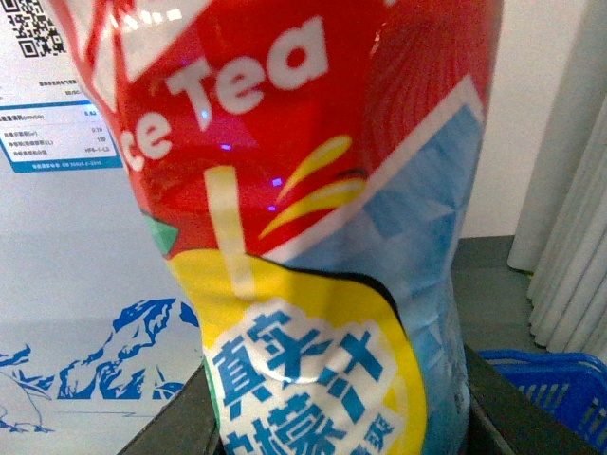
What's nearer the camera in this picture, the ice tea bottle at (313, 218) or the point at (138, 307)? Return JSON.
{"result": "ice tea bottle at (313, 218)"}
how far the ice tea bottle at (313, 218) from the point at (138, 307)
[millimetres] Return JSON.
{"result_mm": 253}
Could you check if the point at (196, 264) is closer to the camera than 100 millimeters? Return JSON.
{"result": true}
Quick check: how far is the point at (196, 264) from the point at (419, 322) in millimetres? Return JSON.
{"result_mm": 38}
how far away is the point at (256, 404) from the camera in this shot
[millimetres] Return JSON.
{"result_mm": 61}
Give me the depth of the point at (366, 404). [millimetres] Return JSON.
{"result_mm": 60}
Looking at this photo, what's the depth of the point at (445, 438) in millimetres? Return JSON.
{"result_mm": 66}
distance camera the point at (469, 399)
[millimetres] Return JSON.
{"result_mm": 69}
